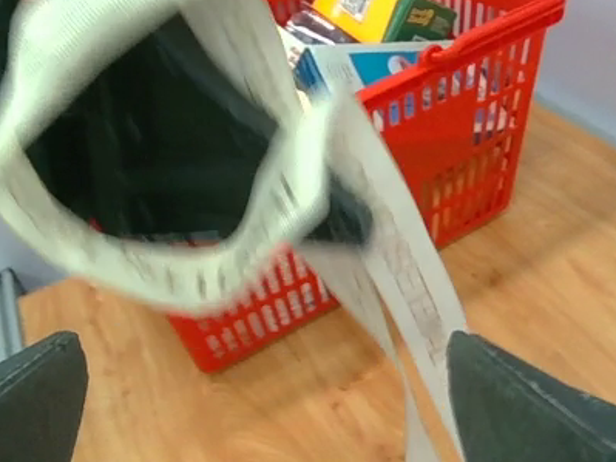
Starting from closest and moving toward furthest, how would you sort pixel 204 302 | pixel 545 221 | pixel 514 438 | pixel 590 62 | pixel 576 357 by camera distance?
1. pixel 514 438
2. pixel 204 302
3. pixel 576 357
4. pixel 545 221
5. pixel 590 62

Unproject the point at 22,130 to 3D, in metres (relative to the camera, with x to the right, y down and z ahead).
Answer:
(-0.076, -0.027, 0.174)

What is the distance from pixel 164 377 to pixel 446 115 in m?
0.360

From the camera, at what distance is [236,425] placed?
580mm

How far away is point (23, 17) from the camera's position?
17.0 cm

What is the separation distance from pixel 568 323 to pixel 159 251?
508 millimetres

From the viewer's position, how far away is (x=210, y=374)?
2.062ft

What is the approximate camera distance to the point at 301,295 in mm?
626

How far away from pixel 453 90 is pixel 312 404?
0.977 ft

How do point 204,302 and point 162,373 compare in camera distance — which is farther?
point 162,373

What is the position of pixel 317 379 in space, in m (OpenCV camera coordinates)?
(0.008, 0.137, 0.607)

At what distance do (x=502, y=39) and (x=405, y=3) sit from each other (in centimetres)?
13.0

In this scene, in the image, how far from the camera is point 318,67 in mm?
590

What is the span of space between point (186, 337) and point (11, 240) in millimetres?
346

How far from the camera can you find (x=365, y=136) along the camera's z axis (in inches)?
7.98

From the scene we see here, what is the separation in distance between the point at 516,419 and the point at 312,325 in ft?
1.808

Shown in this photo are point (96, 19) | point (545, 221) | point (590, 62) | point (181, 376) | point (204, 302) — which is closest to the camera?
point (96, 19)

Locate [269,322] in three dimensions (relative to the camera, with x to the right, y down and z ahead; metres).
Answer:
(-0.037, 0.087, 0.622)

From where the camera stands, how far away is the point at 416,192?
627 mm

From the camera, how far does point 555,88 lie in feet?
2.953

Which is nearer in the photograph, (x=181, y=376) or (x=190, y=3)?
(x=190, y=3)

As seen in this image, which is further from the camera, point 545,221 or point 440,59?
point 545,221

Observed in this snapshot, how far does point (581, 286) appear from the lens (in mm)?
638
